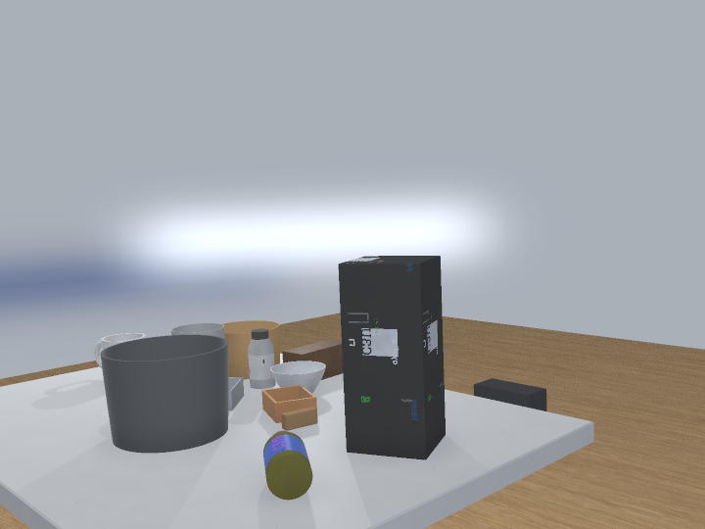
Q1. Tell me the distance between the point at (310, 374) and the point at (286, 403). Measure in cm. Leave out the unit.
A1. 11.2

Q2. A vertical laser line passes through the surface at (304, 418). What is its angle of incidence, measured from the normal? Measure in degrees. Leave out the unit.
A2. 90

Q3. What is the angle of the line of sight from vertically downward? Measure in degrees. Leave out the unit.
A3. 84

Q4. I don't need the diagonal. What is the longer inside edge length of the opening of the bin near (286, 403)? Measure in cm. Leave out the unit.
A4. 7.1

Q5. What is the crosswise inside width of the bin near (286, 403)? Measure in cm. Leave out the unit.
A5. 5.5

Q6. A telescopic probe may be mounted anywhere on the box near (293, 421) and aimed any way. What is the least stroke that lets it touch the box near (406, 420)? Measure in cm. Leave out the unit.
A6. 8.3

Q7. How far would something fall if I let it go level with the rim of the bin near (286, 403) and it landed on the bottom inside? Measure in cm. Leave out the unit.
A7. 2.6

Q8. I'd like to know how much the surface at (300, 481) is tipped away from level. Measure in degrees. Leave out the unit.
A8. 90

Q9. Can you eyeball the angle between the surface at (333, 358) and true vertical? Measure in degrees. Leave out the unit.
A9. 0

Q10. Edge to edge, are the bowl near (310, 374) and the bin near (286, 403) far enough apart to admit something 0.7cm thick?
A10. yes

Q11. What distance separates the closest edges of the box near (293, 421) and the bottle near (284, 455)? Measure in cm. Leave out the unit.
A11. 11.8

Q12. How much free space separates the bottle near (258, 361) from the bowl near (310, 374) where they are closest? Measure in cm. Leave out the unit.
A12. 2.5

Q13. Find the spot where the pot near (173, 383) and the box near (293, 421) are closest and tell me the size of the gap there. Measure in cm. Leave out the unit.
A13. 7.5

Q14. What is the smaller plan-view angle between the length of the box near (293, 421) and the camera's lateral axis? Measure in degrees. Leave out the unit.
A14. 33

